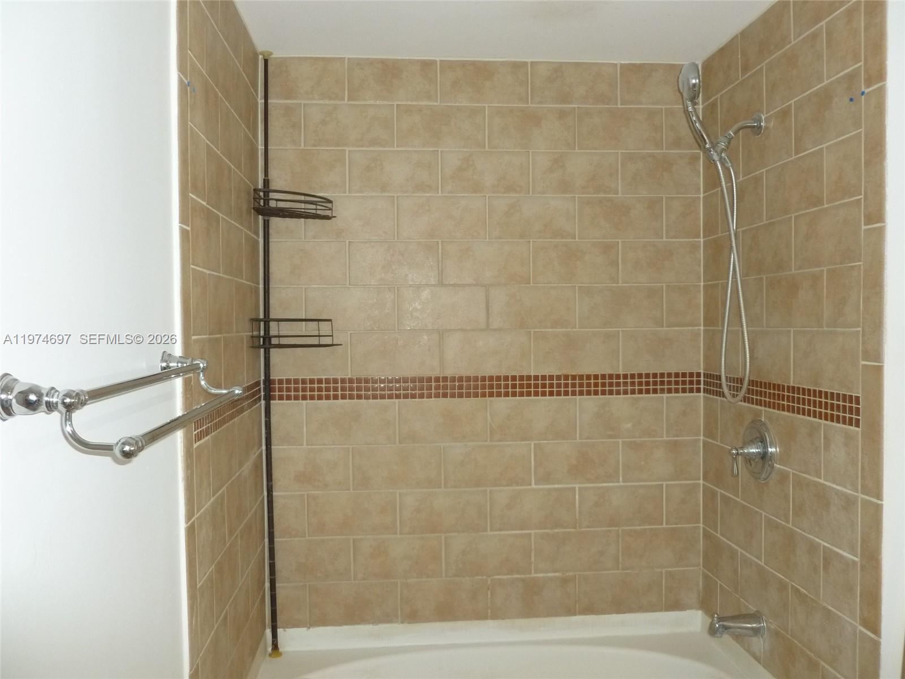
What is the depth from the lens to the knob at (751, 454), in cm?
212.1
